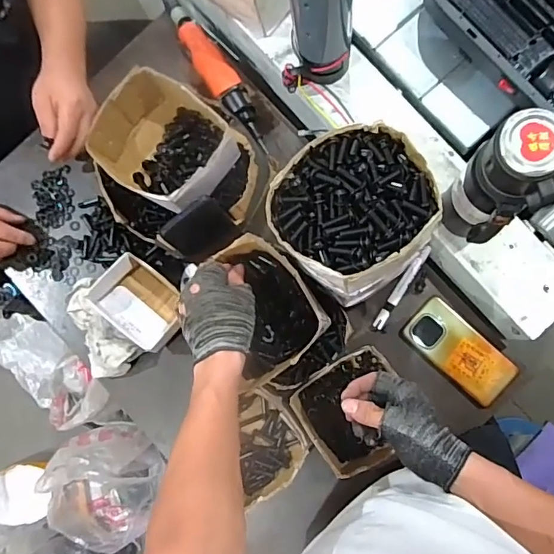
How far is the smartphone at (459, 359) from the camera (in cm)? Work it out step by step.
Edges: (415, 314), (503, 392)
True span parallel to the image plane ~ 17.2 cm
Apparent span = sqrt((503 - 415)**2 + (392 - 314)**2) = 118 px
Focal length ~ 480 px
Distance = focal length * true span / apparent span = 480 * 17.2 / 118 = 70.0 cm
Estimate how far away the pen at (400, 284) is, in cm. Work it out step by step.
Edges: (427, 244), (375, 330)
True span parallel to the image plane ~ 14.8 cm
Apparent span = sqrt((427 - 375)**2 + (330 - 244)**2) = 100 px
Distance = focal length * true span / apparent span = 480 * 14.8 / 100 = 71.0 cm
